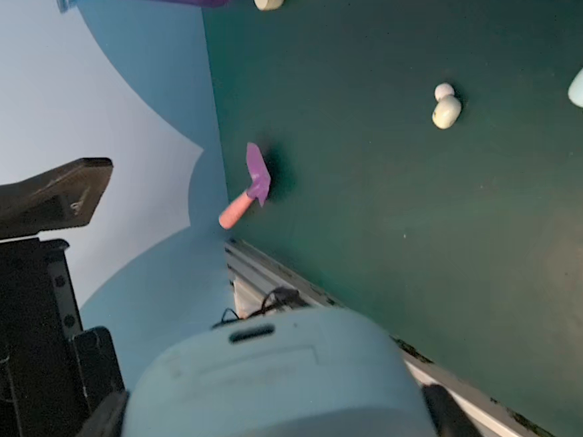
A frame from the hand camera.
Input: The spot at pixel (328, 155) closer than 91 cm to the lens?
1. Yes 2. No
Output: 1.
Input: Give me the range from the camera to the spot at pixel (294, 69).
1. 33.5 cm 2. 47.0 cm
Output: 2.
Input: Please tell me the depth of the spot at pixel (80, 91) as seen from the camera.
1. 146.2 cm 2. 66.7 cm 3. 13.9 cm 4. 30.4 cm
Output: 2.
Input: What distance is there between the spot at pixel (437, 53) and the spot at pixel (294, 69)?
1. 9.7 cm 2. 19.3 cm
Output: 2.
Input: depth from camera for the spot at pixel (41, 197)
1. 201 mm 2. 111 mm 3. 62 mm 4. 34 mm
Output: 1.
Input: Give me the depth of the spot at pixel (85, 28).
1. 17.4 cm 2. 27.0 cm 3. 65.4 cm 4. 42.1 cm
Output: 3.
